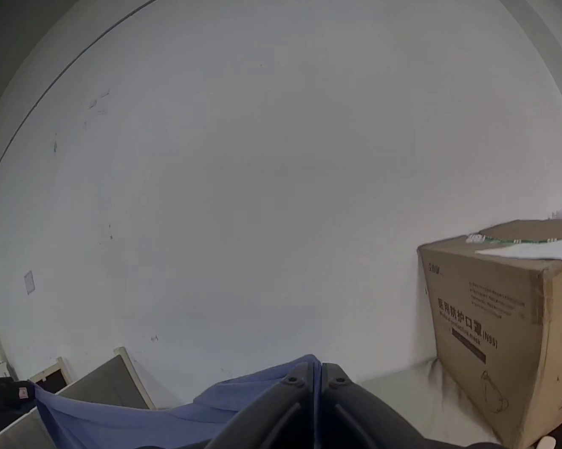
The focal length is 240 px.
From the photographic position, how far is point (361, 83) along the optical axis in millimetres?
892

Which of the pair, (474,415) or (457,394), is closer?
(474,415)

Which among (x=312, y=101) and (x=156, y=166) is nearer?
(x=312, y=101)

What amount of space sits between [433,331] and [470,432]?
49.4cm

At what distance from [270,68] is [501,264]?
1.116 meters

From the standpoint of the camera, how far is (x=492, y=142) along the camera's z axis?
769 millimetres

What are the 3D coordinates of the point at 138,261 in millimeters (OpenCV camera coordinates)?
(-689, 148, 1038)

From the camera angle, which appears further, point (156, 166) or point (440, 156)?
point (156, 166)

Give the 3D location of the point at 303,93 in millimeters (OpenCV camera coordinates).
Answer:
(77, -556, 935)

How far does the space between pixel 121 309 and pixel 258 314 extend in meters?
0.775

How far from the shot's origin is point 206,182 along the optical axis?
0.987m

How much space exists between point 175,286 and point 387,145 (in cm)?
106.4

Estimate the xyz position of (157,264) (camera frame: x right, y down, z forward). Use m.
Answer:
(-0.568, 0.162, 1.017)

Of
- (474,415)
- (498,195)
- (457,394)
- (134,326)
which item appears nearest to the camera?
(474,415)

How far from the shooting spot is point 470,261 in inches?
18.48

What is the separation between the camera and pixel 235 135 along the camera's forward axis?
38.41 inches

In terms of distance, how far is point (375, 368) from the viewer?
0.829 metres

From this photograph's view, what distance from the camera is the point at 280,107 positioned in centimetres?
95.0

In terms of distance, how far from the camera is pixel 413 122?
845mm

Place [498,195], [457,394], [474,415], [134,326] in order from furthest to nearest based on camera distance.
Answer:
[134,326] > [498,195] > [457,394] > [474,415]

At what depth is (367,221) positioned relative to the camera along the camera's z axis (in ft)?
2.849

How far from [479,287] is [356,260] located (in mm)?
476

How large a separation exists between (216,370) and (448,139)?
4.716ft
